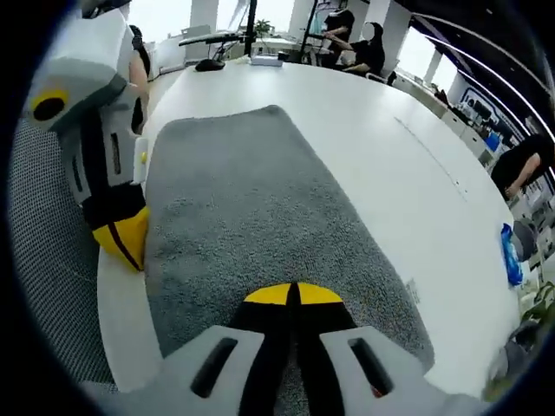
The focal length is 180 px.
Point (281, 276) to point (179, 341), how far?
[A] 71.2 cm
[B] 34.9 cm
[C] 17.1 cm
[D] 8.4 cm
D
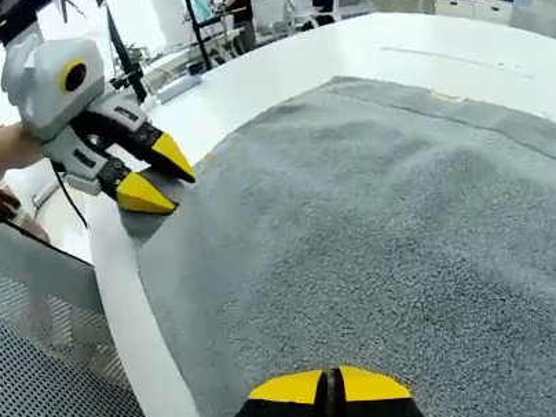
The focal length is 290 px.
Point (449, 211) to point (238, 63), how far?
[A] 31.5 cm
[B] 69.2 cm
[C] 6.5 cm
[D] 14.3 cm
B
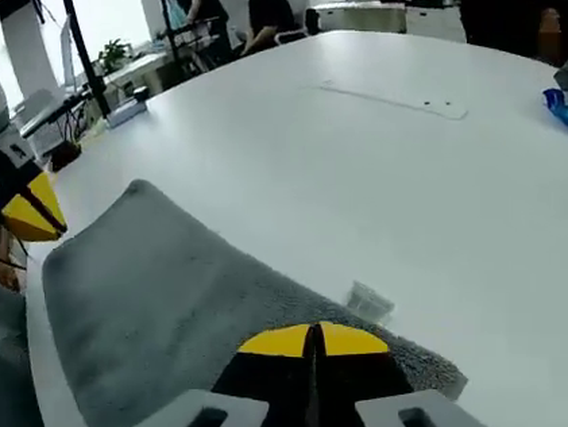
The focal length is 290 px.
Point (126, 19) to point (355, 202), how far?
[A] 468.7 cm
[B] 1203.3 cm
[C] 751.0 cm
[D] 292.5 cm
A
